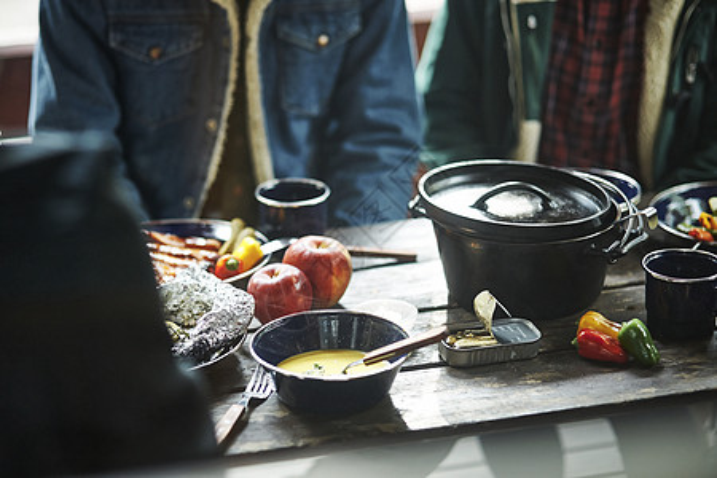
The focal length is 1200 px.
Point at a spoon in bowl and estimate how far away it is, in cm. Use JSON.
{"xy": [402, 346], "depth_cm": 117.4}
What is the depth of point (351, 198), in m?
1.815
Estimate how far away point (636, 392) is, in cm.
117.9
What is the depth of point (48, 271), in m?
0.798
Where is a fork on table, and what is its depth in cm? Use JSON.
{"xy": [238, 408], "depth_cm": 115.9}
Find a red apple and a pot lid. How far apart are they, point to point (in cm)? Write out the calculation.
Red apple: at (322, 266), depth ≈ 132.9 cm
Pot lid: at (515, 201), depth ≈ 129.2 cm
Gap across the image ≈ 22.0 cm
Depth gap = 132.9 − 129.2 = 3.7 cm
Straight-line distance = √(gap across the image² + depth gap²) = √(22.0² + 3.7²) = 22.3 cm
